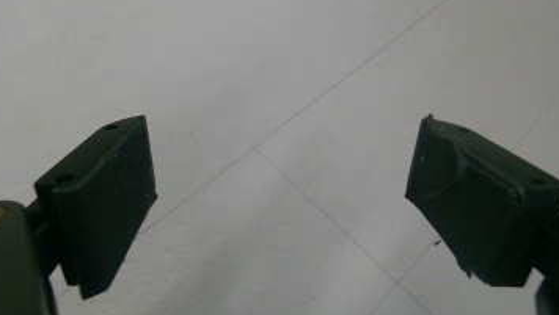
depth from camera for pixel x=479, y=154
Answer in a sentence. It's 8.0 centimetres away.
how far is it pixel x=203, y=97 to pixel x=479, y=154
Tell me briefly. Around 14.6 centimetres, point to point.
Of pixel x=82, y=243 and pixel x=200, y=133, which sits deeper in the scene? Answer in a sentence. Pixel x=200, y=133 is the more distant one.
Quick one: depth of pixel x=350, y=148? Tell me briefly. 18.1 centimetres, roughly.
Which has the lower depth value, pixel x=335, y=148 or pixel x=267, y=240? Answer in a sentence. The nearer one is pixel x=267, y=240.
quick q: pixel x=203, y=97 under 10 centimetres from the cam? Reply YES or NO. NO.
